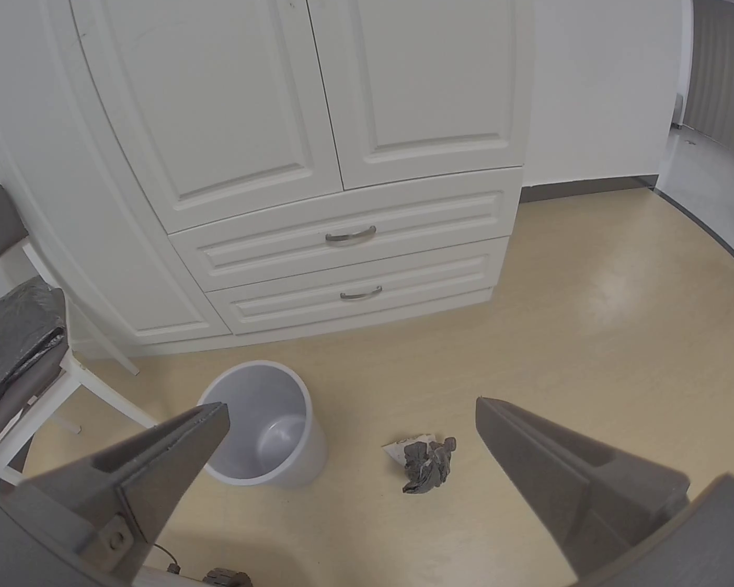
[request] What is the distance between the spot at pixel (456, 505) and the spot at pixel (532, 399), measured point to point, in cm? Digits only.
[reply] 31.4
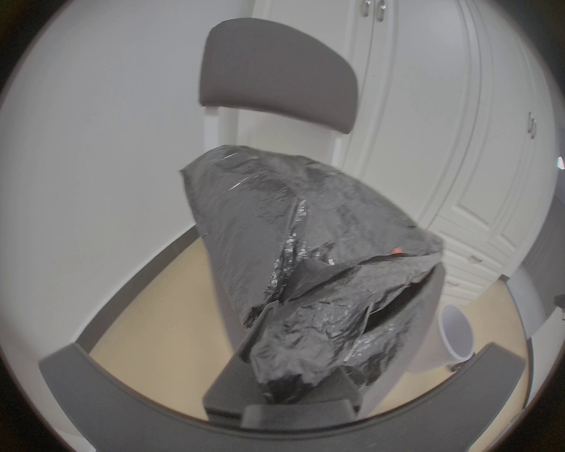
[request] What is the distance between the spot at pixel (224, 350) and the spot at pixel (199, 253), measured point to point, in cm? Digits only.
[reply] 48.4
